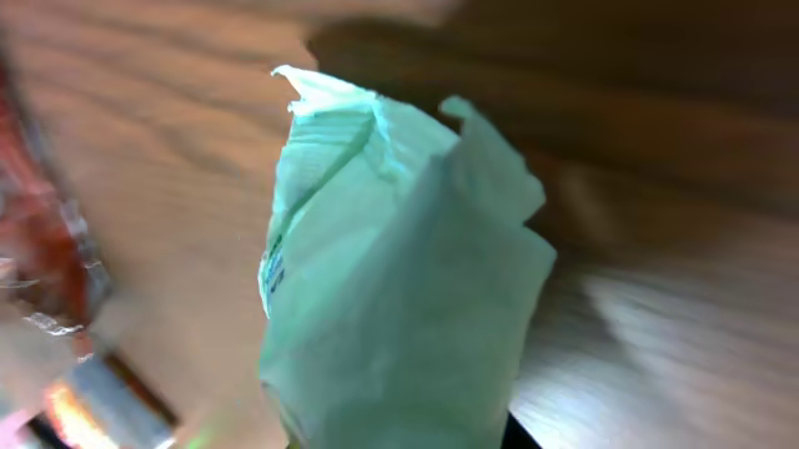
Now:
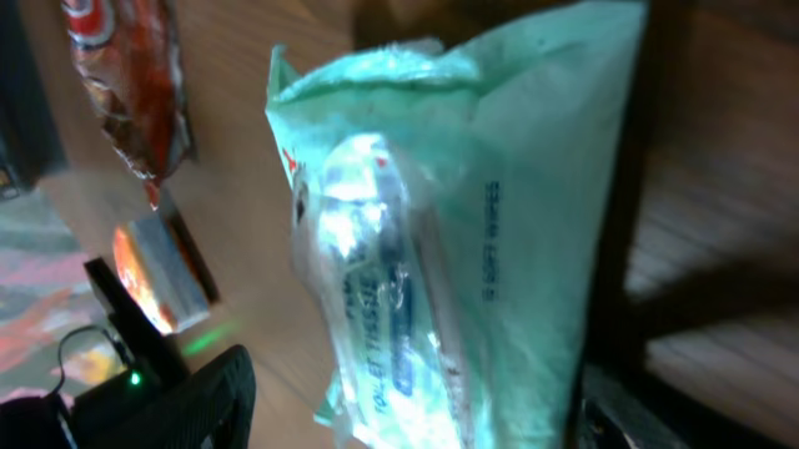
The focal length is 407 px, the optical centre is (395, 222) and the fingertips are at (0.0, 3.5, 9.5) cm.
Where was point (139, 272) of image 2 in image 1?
[87, 422]
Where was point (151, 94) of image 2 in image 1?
[56, 249]
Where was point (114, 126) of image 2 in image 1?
[25, 291]
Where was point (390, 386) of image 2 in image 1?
out of view
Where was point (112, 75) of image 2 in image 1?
[11, 245]
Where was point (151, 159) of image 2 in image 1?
[71, 311]
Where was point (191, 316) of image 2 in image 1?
[154, 447]
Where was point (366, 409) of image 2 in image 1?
out of view
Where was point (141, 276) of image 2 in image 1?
[91, 425]
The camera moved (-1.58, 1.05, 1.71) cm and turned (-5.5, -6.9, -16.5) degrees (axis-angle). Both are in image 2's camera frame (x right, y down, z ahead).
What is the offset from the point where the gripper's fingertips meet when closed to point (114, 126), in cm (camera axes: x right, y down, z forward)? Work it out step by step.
Match in image 1: (25, 291)
Lens distortion: small
Corrected for the turn = (25, 291) rotated by (5.5, 6.9, 16.5) degrees = (107, 156)
Shift in y = 156 - 126 = 30 px
Pixels from centre = 156 - 222 = -66 px
Depth = (focal length * move down - pixels from centre * move ahead) / shift = (407 * 1.05 - (-66) * 1.71) / 30 = (427.35 - (-112.86)) / 30 = 540.21 / 30 = 18.0 cm
Right of the camera ≈ -12.6 cm
Down from the camera ≈ -4.3 cm
From the fingertips = (right, down, depth) - fingertips = (-12.6, -4.3, 18.0) - (0.0, 3.5, 9.5) = (-12.6, -7.8, 8.5) cm
Between the fingers? no
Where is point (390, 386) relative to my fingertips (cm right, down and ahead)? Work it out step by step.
Match in image 1: out of view, so can't triangulate
Depth ≈ 8.2 cm
Right of the camera = (x - centre x) * depth / focal length = (390 - 395) * 8.2 / 407 = -0.1 cm
Down from the camera = (y - centre y) * depth / focal length = (386 - 222) * 8.2 / 407 = 3.3 cm
From the fingertips = (right, down, depth) - fingertips = (-0.1, 3.3, 8.2) - (0.0, 3.5, 9.5) = (-0.1, -0.2, -1.3) cm
Between the fingers? yes
